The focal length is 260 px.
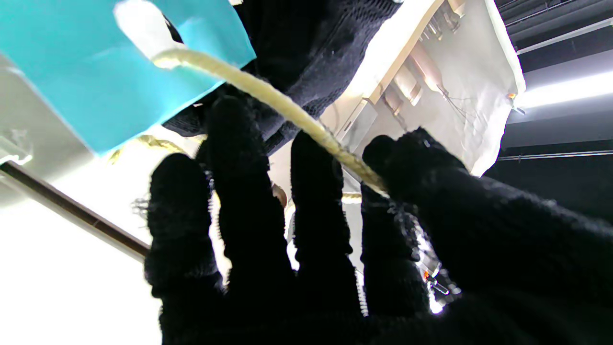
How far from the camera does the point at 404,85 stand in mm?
712

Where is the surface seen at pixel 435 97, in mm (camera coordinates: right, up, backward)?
(389, 238, -777)

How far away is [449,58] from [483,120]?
26.5 centimetres

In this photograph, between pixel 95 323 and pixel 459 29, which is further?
pixel 459 29

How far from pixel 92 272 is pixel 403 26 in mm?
866

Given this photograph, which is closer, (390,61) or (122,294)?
(122,294)

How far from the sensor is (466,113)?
855 mm

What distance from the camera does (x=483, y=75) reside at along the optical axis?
35.74 inches

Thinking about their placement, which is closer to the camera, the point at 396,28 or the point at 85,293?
the point at 85,293

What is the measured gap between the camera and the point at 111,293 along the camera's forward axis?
416 mm

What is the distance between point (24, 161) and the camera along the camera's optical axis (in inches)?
6.33

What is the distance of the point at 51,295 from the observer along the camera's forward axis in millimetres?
378

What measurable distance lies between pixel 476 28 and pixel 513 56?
23.6 cm

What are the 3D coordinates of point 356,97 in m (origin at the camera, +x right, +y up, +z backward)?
(0.126, 0.192, -0.632)

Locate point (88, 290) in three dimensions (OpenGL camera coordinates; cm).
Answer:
(-33.5, -17.7, -40.1)

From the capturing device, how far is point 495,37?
3.097 ft

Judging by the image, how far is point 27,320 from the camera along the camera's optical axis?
14.46 inches

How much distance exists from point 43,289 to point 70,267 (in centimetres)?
4.3

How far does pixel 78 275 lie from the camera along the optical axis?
1.287 feet

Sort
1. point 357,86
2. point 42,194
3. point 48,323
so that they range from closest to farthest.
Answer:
point 42,194
point 48,323
point 357,86

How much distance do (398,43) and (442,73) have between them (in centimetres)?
20.3

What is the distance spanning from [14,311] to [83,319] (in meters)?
0.09

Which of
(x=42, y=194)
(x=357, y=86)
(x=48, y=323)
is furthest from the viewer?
(x=357, y=86)
